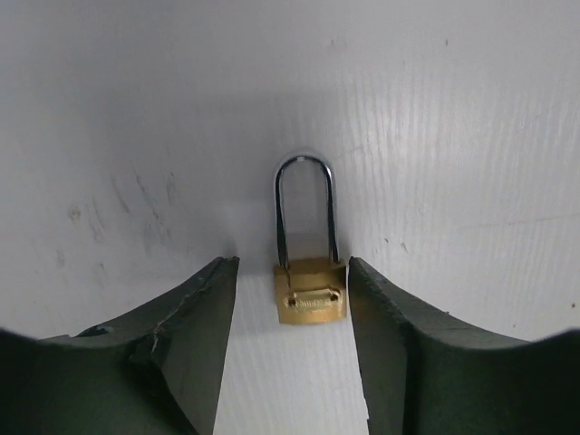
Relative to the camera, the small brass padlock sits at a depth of 5.8 inches.
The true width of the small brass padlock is 1.0 inches.
